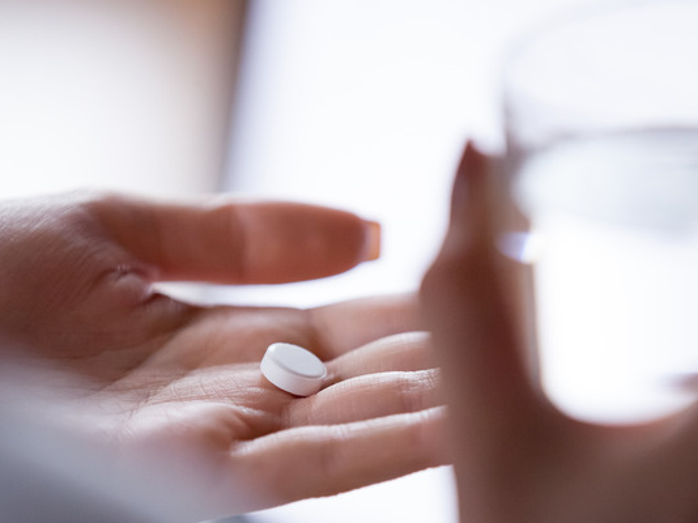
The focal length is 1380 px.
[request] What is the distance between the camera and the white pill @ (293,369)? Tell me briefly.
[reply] Roughly 26.0cm.
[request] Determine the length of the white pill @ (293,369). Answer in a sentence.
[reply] I'd guess 1.2cm.
